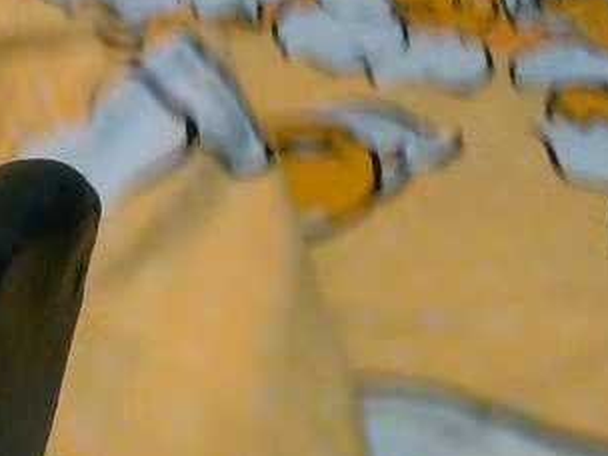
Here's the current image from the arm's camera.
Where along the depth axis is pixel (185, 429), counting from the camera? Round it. Roughly 26 centimetres.
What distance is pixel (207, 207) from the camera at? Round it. Roughly 34 centimetres.
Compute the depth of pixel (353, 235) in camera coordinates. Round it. Roughly 41 centimetres.
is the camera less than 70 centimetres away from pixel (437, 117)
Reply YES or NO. YES.
